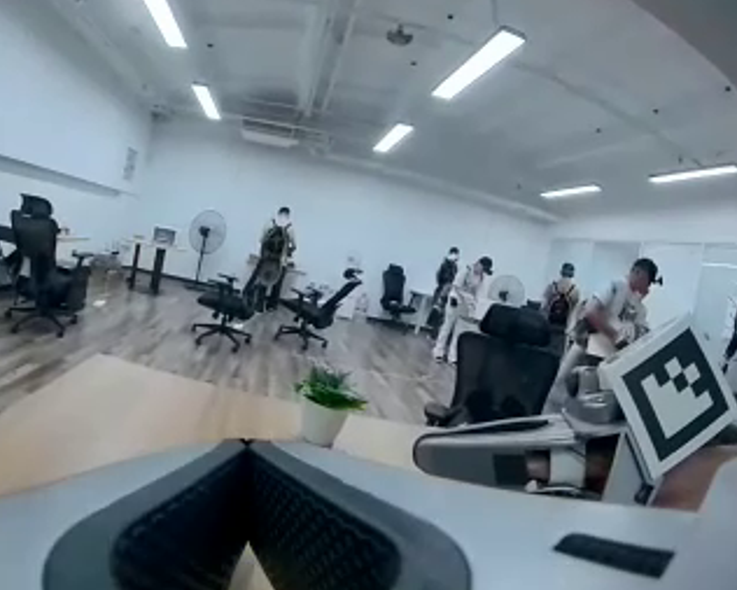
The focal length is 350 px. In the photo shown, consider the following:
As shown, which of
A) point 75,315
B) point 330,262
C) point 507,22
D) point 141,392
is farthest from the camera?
point 330,262

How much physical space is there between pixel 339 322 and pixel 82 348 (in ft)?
12.74

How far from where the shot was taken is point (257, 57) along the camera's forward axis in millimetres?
3686

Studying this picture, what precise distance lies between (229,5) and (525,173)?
18.645ft

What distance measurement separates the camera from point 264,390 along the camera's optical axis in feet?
8.59

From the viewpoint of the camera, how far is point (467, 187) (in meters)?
6.27

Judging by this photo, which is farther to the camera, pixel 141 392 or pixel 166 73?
pixel 166 73

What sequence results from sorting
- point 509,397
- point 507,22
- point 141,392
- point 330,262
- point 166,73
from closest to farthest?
point 141,392, point 509,397, point 507,22, point 166,73, point 330,262

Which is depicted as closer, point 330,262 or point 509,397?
point 509,397

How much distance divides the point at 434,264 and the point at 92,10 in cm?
613.9

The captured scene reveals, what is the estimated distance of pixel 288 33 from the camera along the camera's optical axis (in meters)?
3.20

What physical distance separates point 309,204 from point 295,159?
0.81 meters

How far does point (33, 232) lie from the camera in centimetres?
175.3

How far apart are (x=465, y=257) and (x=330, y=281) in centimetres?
243.1

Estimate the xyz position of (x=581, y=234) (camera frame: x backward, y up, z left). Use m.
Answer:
(-6.239, 0.999, -3.865)

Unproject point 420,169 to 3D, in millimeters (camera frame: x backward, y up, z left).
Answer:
(-6066, 2154, -974)

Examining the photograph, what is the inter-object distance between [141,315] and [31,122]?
244.1 centimetres

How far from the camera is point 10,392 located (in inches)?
49.87

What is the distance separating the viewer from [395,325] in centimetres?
646.3

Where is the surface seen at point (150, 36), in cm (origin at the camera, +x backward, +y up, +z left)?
(-290.6, 307.3, 233.9)

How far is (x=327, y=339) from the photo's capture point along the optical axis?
14.962ft

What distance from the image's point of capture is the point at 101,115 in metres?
3.38

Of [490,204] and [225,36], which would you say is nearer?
[225,36]
